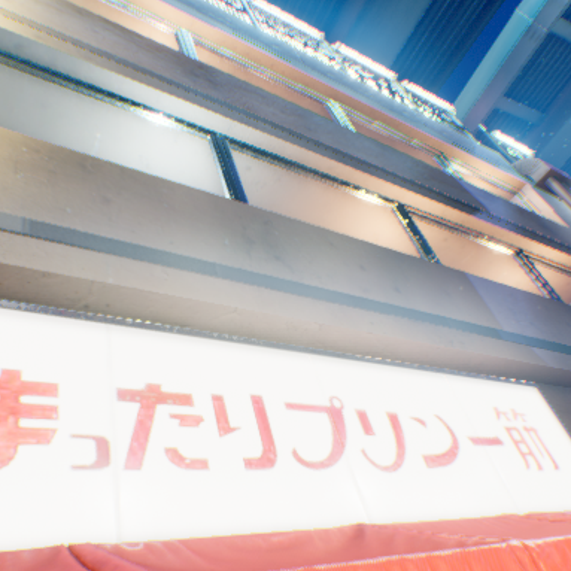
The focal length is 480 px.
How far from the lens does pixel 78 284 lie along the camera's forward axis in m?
2.80

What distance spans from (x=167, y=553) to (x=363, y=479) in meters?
1.75

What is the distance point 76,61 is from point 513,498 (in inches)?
216

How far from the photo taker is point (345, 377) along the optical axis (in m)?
3.73

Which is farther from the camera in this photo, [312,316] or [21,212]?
[312,316]

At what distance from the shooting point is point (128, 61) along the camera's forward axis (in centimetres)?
535

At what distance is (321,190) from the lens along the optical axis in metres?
6.64

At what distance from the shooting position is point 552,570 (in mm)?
1537

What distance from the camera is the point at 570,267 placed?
949cm

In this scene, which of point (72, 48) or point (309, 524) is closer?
point (309, 524)

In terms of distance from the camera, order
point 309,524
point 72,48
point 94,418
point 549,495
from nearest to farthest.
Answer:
point 94,418 < point 309,524 < point 549,495 < point 72,48

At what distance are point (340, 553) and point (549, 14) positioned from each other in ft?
94.1

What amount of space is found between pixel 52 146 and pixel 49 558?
3014mm

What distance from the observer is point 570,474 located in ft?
14.4

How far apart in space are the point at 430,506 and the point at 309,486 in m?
0.99

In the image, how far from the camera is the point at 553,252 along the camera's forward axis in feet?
29.6

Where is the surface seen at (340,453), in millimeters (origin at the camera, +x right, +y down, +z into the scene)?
(368, 1151, 3116)

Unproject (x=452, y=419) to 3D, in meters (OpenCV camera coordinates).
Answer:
(1.42, 1.18, 4.07)

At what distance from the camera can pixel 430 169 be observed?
8.54 metres

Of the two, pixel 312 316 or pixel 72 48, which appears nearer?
pixel 312 316

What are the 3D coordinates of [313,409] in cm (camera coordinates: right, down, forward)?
(19, 89, 330)

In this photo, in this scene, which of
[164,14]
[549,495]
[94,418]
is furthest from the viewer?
[164,14]

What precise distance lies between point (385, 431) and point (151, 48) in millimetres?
5088
